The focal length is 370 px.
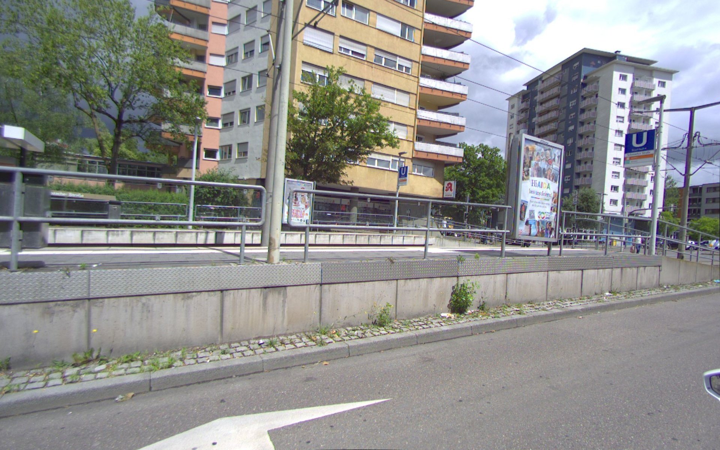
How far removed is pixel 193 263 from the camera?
13.4ft

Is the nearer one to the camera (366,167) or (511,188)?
(511,188)

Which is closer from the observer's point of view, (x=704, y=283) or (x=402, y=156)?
(x=704, y=283)

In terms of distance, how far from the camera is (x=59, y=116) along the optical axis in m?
27.5

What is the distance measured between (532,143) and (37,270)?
7352 mm

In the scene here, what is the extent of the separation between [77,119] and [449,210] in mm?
37773

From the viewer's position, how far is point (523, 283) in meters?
6.85

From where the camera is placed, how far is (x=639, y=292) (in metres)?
8.39

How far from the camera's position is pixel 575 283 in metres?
7.74

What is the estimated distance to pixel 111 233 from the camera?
1089cm

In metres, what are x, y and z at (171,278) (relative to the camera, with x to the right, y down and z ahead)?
(-1.98, 0.51, 3.82)

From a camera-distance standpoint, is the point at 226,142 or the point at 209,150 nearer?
the point at 226,142

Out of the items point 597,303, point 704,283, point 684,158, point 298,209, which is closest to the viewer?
point 597,303

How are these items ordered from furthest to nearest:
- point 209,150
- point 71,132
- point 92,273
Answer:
point 209,150, point 71,132, point 92,273

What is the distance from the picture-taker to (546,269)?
23.8ft

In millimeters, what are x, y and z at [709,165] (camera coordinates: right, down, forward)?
(21636, -3756, 23045)

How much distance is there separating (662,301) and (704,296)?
1726 mm

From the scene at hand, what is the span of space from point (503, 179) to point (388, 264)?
10.0 ft

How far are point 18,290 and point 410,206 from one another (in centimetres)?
3243

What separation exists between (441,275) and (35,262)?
5027 millimetres

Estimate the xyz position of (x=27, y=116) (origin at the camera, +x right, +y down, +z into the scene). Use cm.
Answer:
(-2732, -874, 3006)

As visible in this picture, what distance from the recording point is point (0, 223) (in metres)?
3.26

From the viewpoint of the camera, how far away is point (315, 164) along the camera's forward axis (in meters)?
24.3
